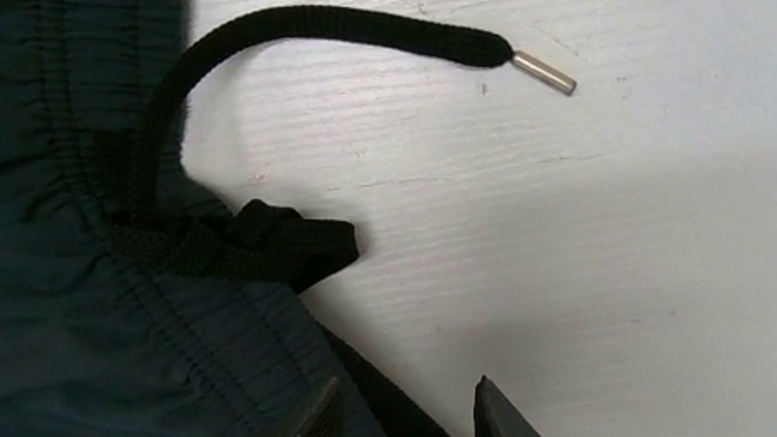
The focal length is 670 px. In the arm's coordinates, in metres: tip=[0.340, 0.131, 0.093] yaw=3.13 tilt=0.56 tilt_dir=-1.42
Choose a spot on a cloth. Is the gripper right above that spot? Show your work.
Cloth: pixel (62, 377)
Where the gripper would land: (441, 289)
Gap right in the picture ≈ -0.125 m
Gap up in the picture ≈ -0.028 m
Picture right, in the arm's axes = (cos(yaw), sin(yaw)) = (cos(3.13), sin(3.13)) = (-1.000, 0.012)
Picture up, in the arm's axes = (-sin(yaw), cos(yaw)) = (-0.012, -1.000)
Move = gap right × picture right + gap up × picture up = -0.125 × (-1.000, 0.012) + (-0.028) × (-0.012, -1.000) = (0.125, 0.026) m
Target = tip + move = (0.340, 0.131) + (0.125, 0.026) = (0.465, 0.157) m
Length of the move = √(0.125² + 0.026²) = 0.128 m
Lined up (within 0.02 m)? 0.128 ≥ 0.02, so no
